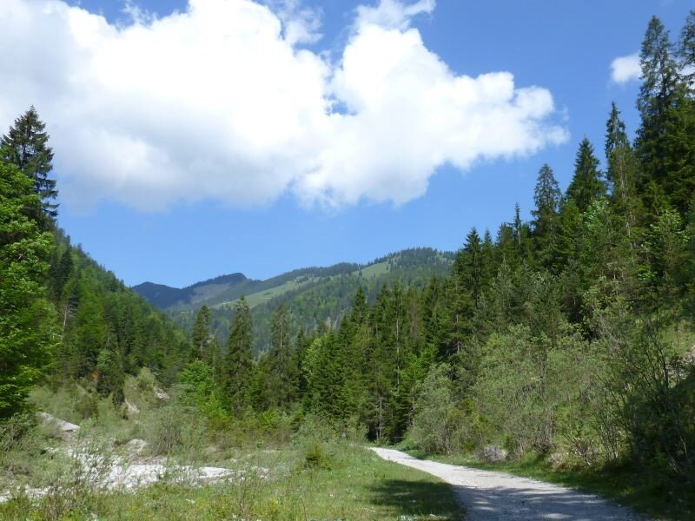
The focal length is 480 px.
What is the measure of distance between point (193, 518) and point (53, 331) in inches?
841

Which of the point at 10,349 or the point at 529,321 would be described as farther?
the point at 529,321

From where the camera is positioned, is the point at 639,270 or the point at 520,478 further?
the point at 639,270

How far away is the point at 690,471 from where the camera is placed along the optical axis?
1248 cm

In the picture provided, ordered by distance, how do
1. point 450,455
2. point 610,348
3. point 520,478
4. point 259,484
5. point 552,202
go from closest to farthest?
point 259,484 → point 610,348 → point 520,478 → point 450,455 → point 552,202

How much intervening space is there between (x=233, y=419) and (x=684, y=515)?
43572 mm

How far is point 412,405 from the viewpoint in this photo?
70.6 meters

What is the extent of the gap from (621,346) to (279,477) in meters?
12.9

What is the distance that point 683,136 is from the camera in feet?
153

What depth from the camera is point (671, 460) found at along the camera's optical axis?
43.2ft

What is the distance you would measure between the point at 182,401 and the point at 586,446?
138 feet

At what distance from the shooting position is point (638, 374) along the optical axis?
14609 millimetres

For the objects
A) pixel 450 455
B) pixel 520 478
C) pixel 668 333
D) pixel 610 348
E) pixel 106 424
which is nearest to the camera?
pixel 106 424

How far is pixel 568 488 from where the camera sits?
16.6 metres

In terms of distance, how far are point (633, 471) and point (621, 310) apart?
23.5 ft

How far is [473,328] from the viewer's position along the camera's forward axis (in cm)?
6166

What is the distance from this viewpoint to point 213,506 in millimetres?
10094

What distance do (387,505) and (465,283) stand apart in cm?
6378

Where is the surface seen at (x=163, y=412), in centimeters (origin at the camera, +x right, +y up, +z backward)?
(-1521, -1255, -3962)

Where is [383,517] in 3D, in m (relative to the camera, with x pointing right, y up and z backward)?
(0.83, -5.91, -10.98)

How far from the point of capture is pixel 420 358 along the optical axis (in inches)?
3125

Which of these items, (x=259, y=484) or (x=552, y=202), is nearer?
(x=259, y=484)

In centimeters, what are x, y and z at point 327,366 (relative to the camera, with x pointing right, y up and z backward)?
(-338, -1764, -7931)
